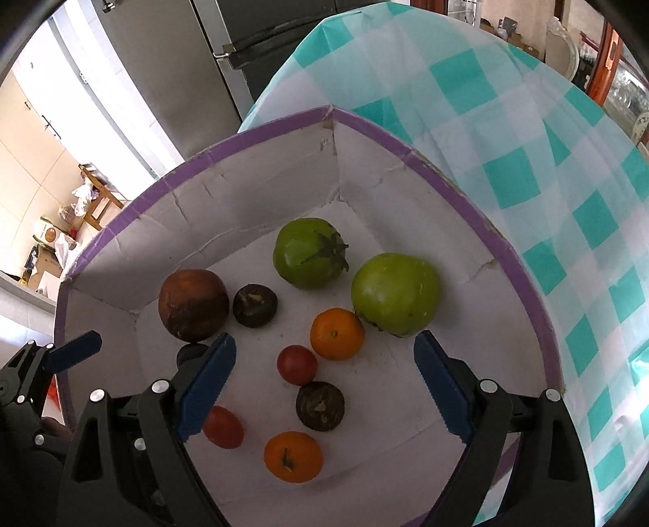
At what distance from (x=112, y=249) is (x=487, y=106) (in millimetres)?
372

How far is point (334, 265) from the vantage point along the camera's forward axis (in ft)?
0.618

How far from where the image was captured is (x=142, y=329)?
0.228m

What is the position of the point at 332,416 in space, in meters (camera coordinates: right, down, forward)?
(0.005, 0.109, 0.162)

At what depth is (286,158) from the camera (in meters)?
0.188

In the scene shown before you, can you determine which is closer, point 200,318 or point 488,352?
point 488,352

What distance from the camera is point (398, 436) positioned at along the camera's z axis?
0.165 m

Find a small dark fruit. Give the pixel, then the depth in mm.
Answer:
(254, 305), 202 mm

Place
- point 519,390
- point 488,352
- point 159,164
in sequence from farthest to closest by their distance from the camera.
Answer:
point 159,164
point 488,352
point 519,390

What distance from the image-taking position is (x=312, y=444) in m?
0.152

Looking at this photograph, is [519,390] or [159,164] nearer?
[519,390]

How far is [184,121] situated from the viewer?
25.91 inches

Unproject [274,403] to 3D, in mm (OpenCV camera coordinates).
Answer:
(-44, 114, 188)

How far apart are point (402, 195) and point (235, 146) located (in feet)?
0.422

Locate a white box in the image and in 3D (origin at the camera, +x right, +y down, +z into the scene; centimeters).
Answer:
[252, 194], at (-6.5, -6.6, 20.6)

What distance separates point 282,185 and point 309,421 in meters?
0.198

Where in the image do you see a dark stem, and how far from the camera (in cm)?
(329, 248), 18.5 cm

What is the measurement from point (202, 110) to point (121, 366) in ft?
2.549

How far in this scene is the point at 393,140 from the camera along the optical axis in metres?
0.139

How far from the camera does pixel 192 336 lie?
183 millimetres
